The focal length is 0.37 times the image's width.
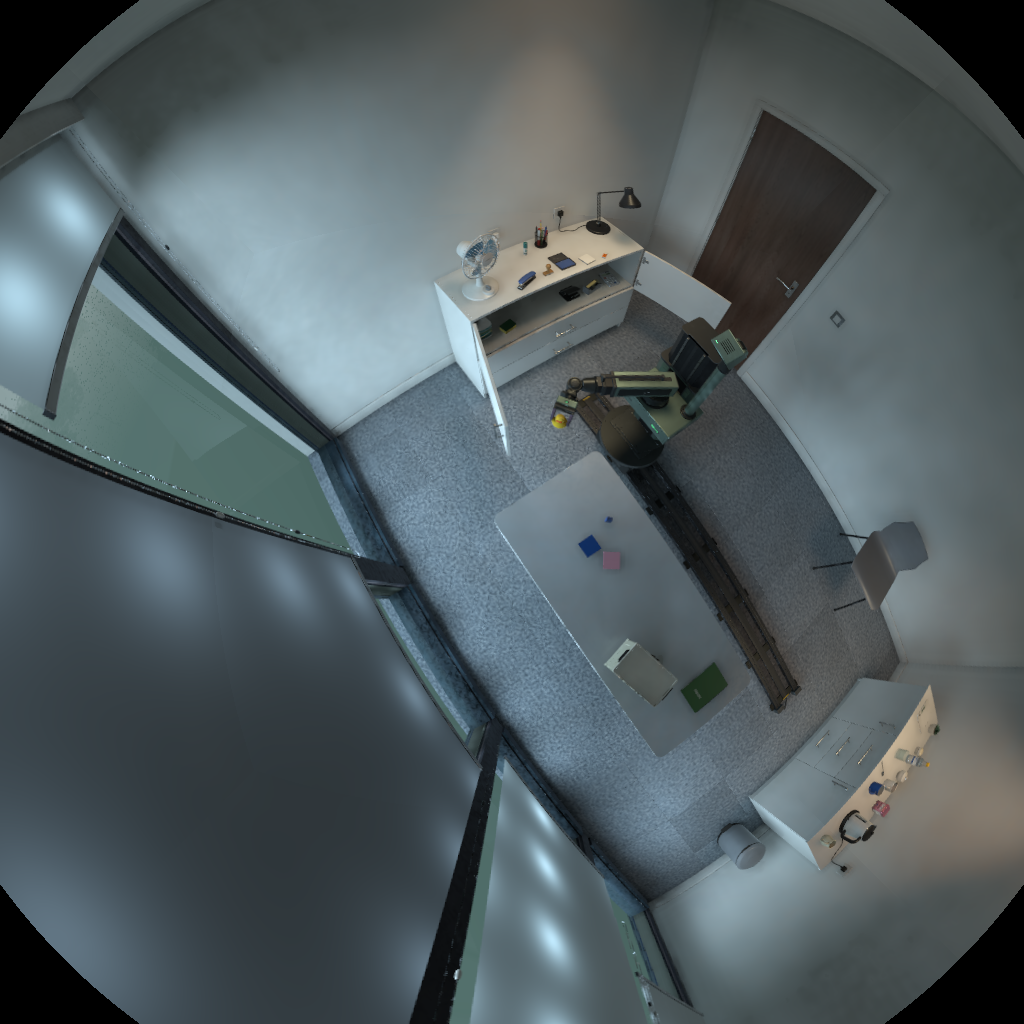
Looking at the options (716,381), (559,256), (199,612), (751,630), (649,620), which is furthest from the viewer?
(751,630)

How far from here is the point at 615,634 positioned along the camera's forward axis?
5.164 feet

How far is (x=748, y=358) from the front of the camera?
2484 millimetres

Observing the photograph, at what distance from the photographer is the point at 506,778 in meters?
1.451

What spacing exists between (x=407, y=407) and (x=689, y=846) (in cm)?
399.9

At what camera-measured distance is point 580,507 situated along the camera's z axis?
5.592ft

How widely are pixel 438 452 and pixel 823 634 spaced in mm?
3288

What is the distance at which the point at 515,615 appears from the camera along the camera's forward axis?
2.331 m

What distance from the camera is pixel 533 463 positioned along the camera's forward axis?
2548mm

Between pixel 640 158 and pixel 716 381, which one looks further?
pixel 640 158

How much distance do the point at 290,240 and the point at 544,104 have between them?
1.385 metres

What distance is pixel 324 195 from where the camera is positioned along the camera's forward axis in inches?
42.49

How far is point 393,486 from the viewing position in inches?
100.04

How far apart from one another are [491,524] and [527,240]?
1875 mm

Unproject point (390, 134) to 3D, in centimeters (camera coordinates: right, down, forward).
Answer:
(-50.3, -156.3, 96.6)

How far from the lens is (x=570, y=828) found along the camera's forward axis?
1891 mm

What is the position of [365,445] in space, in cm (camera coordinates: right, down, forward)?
(-106.9, -48.5, 261.9)

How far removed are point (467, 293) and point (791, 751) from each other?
392.4cm

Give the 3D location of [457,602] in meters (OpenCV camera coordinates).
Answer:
(-0.346, 0.574, 2.358)

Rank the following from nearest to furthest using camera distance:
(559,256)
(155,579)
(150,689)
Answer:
(150,689), (155,579), (559,256)

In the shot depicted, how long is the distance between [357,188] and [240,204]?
51.7cm

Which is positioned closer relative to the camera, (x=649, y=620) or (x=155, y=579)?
(x=155, y=579)

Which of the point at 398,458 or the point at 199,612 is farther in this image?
the point at 398,458
